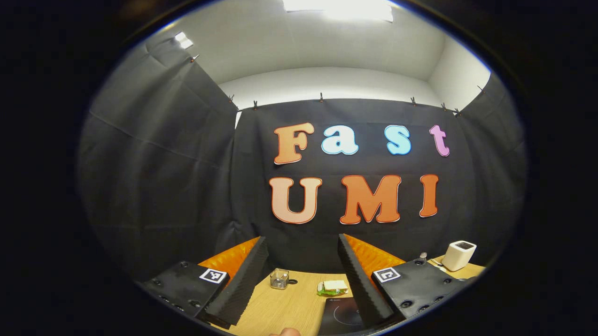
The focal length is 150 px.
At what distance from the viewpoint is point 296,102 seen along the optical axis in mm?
1093

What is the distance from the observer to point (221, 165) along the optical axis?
34.34 inches

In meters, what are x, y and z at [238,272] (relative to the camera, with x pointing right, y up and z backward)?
(-0.042, -0.082, -0.073)

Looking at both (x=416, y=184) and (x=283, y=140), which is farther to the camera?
(x=283, y=140)

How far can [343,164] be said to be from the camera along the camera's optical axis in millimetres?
841

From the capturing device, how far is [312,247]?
2.524 ft

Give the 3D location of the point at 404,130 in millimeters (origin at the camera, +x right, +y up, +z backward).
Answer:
(695, 284, -787)

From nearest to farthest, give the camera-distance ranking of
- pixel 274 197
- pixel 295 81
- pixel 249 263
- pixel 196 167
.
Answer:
pixel 249 263
pixel 196 167
pixel 274 197
pixel 295 81

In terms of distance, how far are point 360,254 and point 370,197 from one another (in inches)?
29.09

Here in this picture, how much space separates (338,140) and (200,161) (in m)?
0.82

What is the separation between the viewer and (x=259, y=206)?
36.30 inches

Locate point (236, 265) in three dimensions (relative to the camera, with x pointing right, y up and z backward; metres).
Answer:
(-0.047, -0.083, -0.082)

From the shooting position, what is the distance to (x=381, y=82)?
1.86 metres

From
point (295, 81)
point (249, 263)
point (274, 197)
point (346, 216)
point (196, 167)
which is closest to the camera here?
point (249, 263)

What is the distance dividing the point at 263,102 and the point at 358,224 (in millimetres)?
1378

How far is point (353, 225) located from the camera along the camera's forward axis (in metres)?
0.74

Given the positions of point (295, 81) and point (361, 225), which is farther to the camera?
point (295, 81)

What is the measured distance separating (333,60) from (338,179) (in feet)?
8.56

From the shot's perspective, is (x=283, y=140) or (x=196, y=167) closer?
(x=196, y=167)

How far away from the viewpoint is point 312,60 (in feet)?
6.87

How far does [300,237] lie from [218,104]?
3.821 ft

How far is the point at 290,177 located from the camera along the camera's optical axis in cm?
91.3

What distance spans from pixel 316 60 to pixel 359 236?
3007 mm
